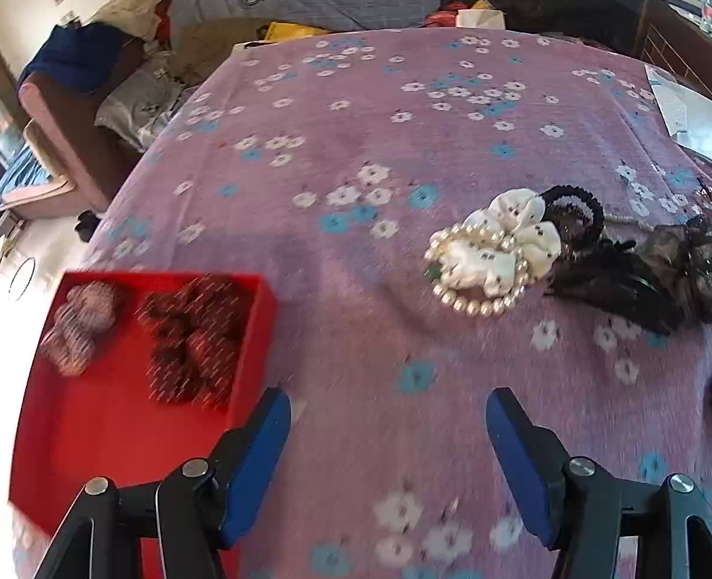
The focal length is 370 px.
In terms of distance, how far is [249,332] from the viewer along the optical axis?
220mm

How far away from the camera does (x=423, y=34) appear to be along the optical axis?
48.2 centimetres

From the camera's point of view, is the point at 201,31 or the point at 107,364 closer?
the point at 107,364

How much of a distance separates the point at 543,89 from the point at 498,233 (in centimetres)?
28.6

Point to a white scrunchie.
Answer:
(517, 235)

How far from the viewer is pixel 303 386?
23.1 centimetres

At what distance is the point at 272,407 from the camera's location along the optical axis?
0.106 metres

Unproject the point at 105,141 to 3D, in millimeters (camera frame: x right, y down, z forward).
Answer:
(-1221, -709, 1344)

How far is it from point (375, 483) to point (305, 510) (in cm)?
4.7

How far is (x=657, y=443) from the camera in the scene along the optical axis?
6.45 inches

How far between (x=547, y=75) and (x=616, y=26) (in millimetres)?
937

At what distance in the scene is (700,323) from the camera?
19.4 centimetres

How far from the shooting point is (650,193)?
26.5 cm

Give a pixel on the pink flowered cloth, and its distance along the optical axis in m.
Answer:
(369, 140), 0.348 m

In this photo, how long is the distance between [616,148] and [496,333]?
0.891 ft

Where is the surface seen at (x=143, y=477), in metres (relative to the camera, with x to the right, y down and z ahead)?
(-0.158, 0.133, 0.208)

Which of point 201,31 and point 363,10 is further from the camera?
point 201,31

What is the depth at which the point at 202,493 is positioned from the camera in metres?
0.068

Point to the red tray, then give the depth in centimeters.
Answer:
(96, 437), 22.6 centimeters

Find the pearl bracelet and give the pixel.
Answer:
(473, 288)

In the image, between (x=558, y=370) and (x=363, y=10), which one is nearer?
(x=558, y=370)
